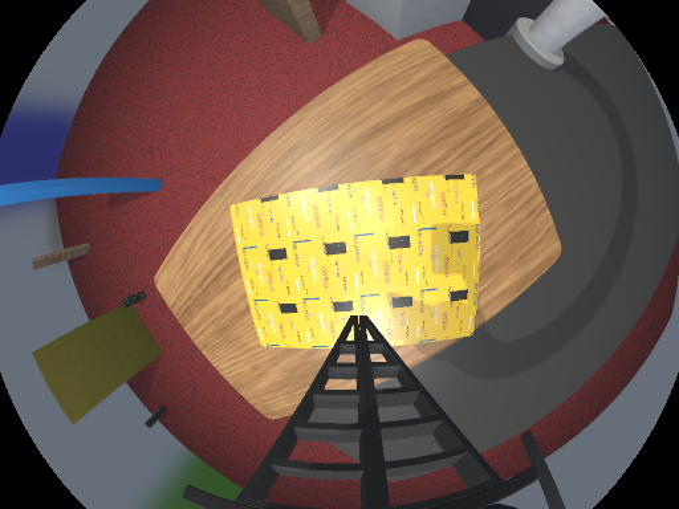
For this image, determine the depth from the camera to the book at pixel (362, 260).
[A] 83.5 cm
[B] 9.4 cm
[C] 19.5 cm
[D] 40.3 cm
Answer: C
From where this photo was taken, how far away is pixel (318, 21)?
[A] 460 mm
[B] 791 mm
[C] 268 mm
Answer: B
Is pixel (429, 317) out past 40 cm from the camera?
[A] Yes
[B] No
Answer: B
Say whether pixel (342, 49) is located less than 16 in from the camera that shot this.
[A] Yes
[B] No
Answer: B
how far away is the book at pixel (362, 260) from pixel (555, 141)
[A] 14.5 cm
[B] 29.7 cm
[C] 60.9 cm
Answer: B
